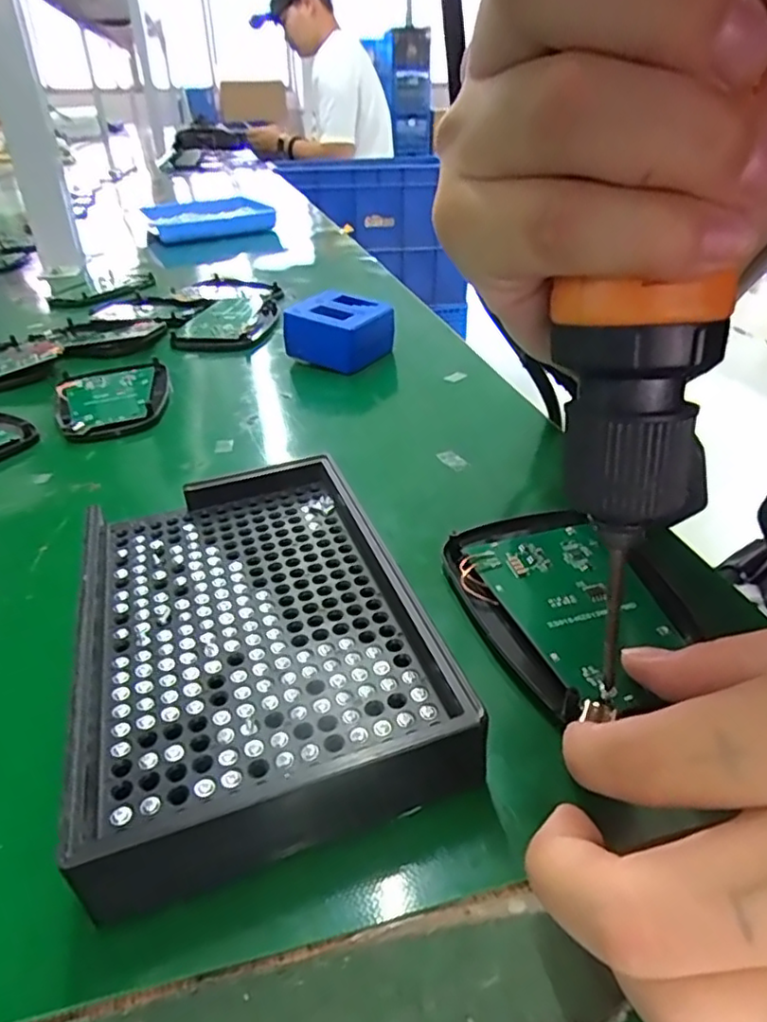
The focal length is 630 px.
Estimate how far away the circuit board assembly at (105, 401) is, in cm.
36.2
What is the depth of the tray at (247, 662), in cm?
18.6
